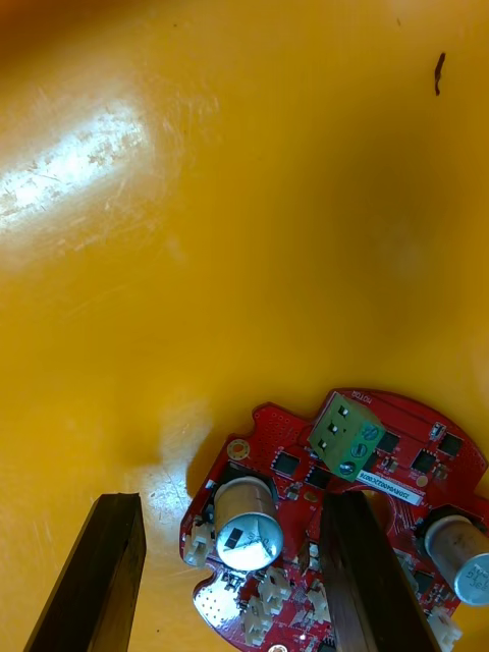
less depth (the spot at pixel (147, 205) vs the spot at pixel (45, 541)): The spot at pixel (147, 205)
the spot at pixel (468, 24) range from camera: 8.1 centimeters
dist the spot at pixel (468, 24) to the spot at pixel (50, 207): 9.6 centimeters
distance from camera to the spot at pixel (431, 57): 8.3 centimeters
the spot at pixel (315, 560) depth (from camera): 11.1 centimeters
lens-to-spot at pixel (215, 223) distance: 9.3 centimeters
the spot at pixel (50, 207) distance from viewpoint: 8.9 centimeters
